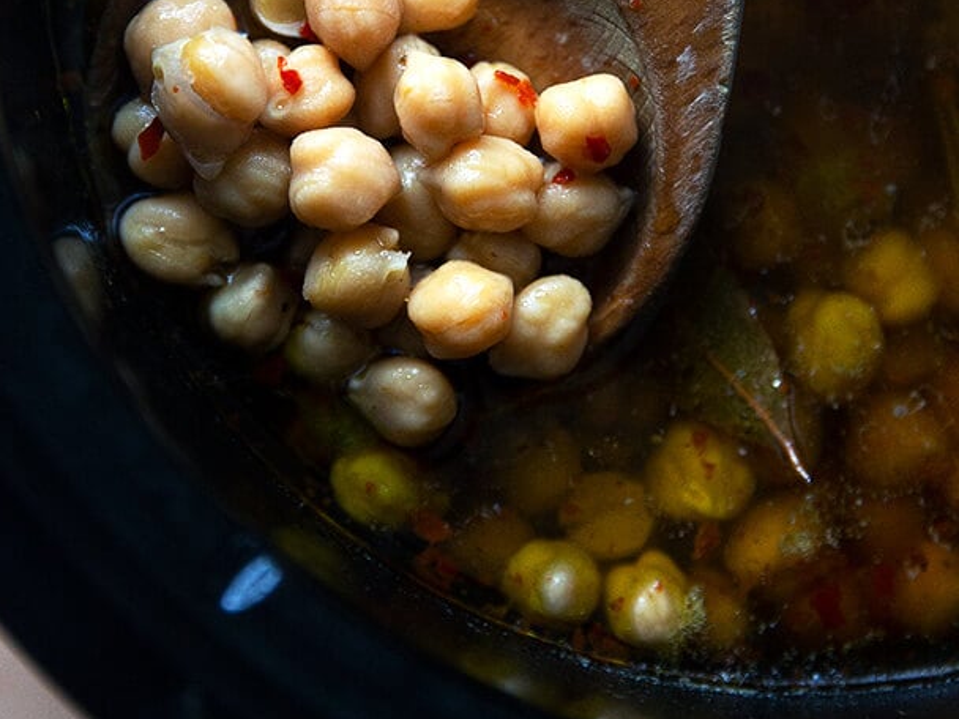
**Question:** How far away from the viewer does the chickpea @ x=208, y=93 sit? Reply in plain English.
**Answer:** The chickpea @ x=208, y=93 sits about 230 millimetres away.

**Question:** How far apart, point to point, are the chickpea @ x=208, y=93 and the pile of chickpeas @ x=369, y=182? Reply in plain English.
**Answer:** It comes to 19 millimetres.

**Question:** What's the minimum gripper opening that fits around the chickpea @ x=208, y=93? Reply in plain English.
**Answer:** The chickpea @ x=208, y=93: about 11 millimetres.

